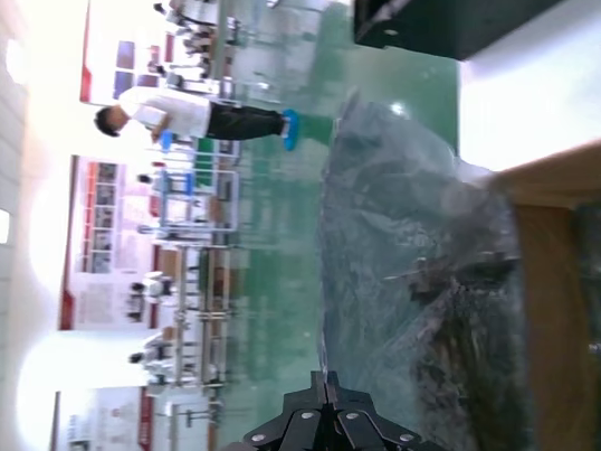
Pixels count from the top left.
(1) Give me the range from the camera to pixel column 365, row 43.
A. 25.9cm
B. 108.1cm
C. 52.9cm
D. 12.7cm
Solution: C
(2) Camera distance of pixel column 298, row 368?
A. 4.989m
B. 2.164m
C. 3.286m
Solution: C
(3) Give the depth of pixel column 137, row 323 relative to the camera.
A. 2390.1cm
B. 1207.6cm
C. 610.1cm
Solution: C
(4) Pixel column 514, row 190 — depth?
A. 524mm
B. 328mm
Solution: B
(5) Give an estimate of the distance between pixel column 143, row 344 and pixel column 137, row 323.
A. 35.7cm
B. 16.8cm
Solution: A
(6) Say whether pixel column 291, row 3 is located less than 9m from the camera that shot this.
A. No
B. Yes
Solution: B
